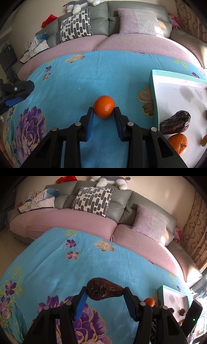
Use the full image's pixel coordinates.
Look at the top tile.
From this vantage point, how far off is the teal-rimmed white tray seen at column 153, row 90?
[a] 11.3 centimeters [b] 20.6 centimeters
a
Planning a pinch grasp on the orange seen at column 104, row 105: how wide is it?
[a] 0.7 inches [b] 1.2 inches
b
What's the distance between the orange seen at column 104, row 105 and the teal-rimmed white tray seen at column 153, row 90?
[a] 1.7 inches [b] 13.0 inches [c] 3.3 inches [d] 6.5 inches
c
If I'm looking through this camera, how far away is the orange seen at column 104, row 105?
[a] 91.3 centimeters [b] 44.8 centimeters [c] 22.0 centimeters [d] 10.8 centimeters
d
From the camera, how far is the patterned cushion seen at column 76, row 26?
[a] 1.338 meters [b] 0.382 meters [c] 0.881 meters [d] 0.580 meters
d
